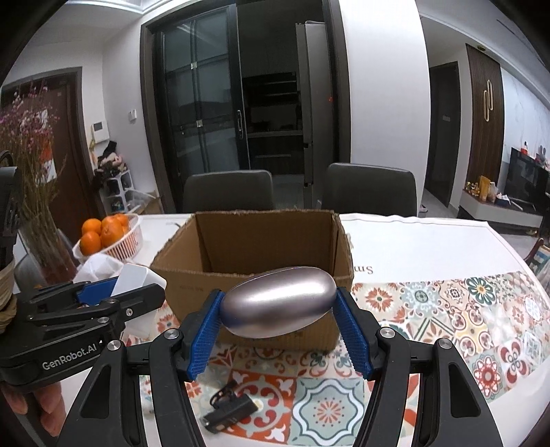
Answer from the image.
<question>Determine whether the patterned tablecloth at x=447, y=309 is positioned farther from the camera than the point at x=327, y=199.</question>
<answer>Nope.</answer>
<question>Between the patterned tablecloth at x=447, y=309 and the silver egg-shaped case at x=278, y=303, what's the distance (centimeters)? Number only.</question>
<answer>37.8</answer>
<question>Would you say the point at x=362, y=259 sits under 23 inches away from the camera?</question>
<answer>Yep.</answer>
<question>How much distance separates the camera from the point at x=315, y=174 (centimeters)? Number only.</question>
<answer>160.4</answer>
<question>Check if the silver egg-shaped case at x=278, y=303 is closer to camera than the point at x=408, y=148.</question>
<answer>Yep.</answer>
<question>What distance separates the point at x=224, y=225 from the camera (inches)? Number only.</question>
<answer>13.1</answer>
